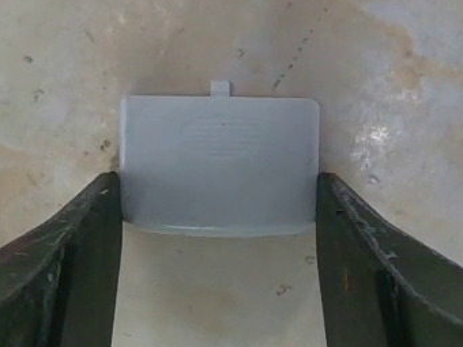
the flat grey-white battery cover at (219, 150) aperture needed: 0.049 meters
